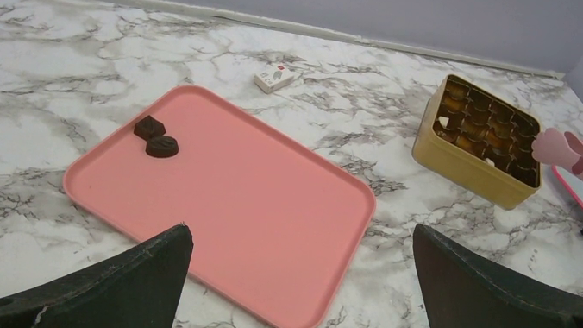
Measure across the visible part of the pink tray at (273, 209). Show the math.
Real span ≈ 30.9 cm
Opposite edges: (115, 131), (345, 270)
Span in the image = √((345 − 115)² + (270 − 131)²) = 269 px
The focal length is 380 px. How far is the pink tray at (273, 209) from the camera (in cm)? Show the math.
Depth = focal length × real span ÷ span in the image = 380 × 30.9 ÷ 269 = 43.7 cm
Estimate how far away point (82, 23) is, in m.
0.523
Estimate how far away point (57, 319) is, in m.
0.071
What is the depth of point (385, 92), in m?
0.644
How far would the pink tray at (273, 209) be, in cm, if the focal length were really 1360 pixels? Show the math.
Depth = focal length × real span ÷ span in the image = 1360 × 30.9 ÷ 269 = 156.2 cm
